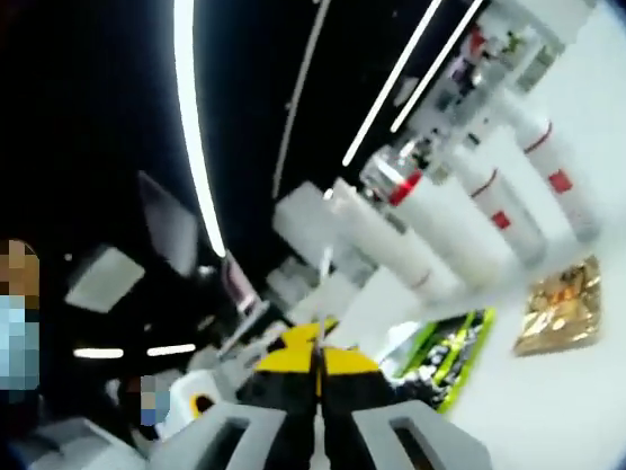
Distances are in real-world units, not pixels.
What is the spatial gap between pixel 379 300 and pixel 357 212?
257mm

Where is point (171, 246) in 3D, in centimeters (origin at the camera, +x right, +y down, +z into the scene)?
(-67.8, 4.8, 100.5)

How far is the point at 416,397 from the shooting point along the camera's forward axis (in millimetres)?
141

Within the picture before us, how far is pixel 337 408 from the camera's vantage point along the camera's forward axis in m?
0.059

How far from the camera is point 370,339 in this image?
0.334m

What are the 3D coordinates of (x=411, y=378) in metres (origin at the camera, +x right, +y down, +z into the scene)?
(0.085, 0.124, 0.167)

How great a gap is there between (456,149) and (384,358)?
23.3 cm

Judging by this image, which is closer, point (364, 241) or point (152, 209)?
point (364, 241)

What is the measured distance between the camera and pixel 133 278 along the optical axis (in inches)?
98.53

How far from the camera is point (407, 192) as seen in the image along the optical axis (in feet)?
0.684

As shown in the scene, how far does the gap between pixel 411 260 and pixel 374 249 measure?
48 mm

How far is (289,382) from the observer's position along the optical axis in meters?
0.076

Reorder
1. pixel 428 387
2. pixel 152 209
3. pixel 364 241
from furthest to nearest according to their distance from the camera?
pixel 152 209
pixel 364 241
pixel 428 387

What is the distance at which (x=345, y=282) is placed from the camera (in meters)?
2.303

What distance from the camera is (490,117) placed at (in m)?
1.471

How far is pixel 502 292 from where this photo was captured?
5.96 inches

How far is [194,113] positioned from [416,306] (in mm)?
2215

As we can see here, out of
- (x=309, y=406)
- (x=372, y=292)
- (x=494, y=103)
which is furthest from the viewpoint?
(x=494, y=103)

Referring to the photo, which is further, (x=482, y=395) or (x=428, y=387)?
(x=428, y=387)

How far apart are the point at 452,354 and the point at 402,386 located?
5.3cm

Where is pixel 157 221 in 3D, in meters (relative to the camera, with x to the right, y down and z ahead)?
(-0.699, -0.066, 0.908)

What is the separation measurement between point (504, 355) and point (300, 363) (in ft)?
0.433

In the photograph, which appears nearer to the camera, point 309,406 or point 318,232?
point 309,406
